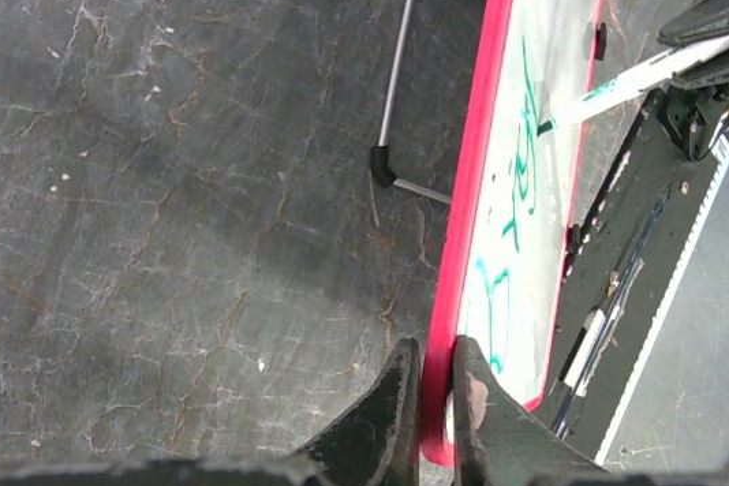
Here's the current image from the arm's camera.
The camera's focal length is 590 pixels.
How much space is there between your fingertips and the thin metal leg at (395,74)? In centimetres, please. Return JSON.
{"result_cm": 26.7}
